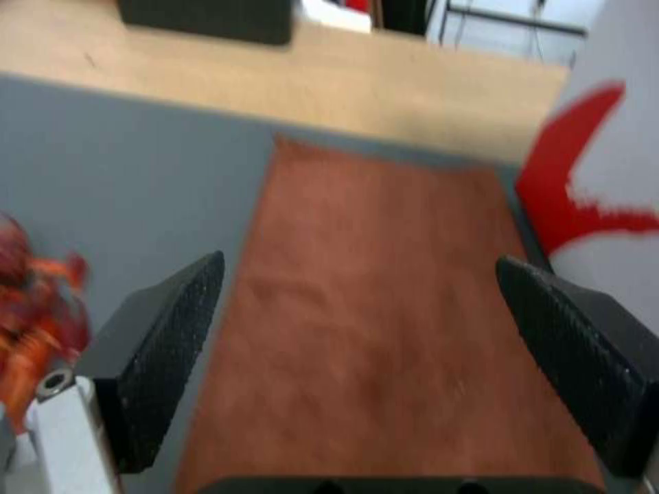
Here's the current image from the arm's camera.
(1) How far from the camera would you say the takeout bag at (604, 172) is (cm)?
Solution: roughly 19.4 cm
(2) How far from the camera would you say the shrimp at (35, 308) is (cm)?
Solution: roughly 18.7 cm
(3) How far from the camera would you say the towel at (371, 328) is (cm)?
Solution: roughly 20.8 cm
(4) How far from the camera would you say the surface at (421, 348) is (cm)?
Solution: roughly 20.3 cm
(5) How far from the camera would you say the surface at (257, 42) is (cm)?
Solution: roughly 46.1 cm
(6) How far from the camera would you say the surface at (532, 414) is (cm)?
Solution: roughly 18.3 cm
